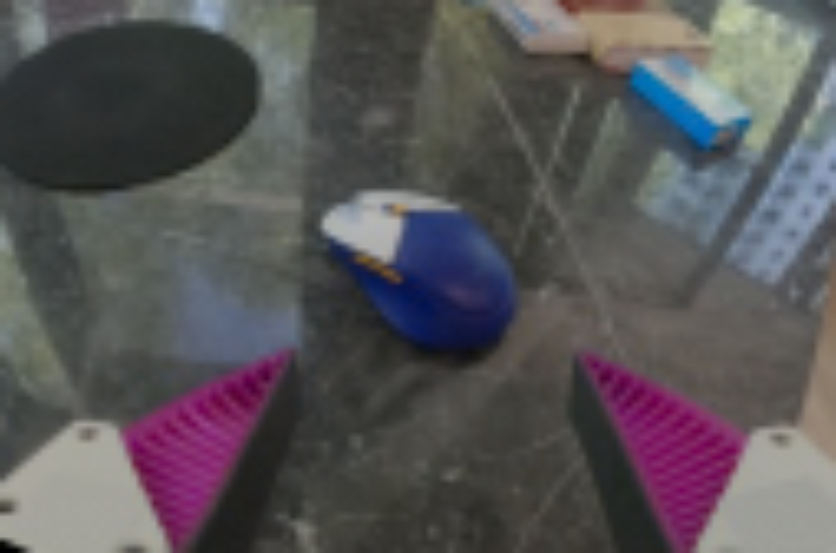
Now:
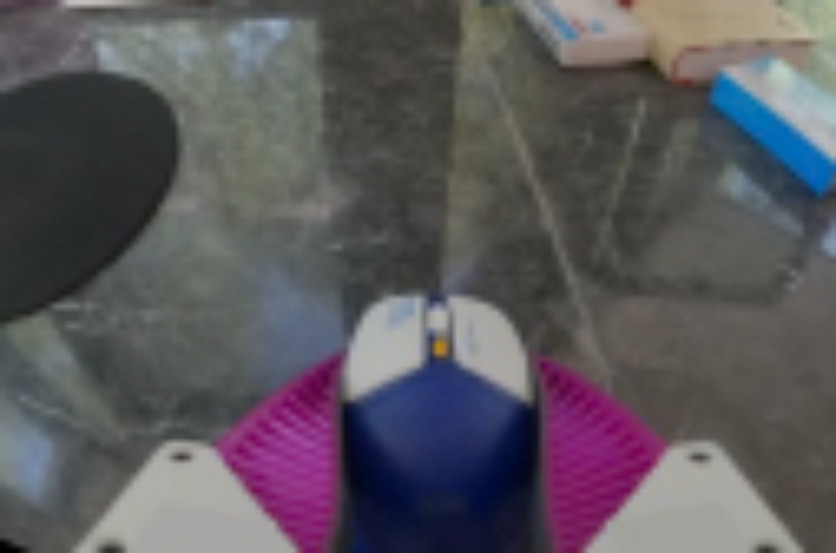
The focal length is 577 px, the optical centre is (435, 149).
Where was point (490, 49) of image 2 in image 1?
[467, 36]
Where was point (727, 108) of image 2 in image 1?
[640, 88]
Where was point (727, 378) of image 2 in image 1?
[637, 237]
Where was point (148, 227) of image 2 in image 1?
[248, 127]
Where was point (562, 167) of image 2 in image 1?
[527, 113]
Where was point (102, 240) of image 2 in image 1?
[213, 133]
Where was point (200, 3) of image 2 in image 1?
out of view
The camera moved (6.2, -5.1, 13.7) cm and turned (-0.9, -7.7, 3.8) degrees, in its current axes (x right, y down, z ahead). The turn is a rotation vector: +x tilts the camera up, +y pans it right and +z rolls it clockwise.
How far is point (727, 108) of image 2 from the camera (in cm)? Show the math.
Match in image 1: (640, 88)
Lens distortion: too large to triangulate
Estimated depth: about 33.9 cm
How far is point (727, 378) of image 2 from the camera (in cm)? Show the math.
Match in image 1: (637, 237)
Lens distortion: too large to triangulate
Estimated depth: about 19.9 cm
